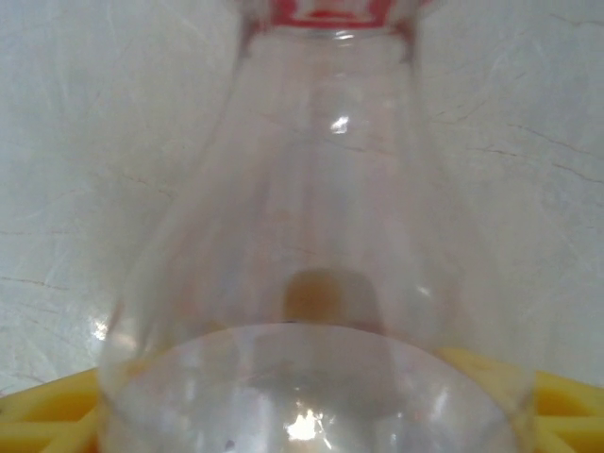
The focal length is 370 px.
What is the depth value of the point at <387, 113> (metres)?
About 0.085 metres from the camera.
Depth estimate for the red-capped bottle at <321, 189>, please. Give it in metres.
I'd say 0.087 metres.
I need the actual distance from the point at <123, 92> to the red-capped bottle at <321, 189>, not the on-screen one. Give it in metres.
~0.051 metres
Estimate the distance from the camera to the point at <176, 137>. Give it in metres.
I'd say 0.087 metres.
What's the as-the-crow-flies distance from the point at <118, 63> to the point at <176, 137> (metres)?
Just about 0.021 metres.
Give me the depth of the point at <123, 92>. Give it in metres.
Somewhere near 0.086 metres.
how far is the point at <182, 293> from the point at <405, 130> in real life
Give it in metres.
0.066 metres or so.
distance from the point at <444, 35> to the point at <387, 113> (metres)?
About 0.022 metres.
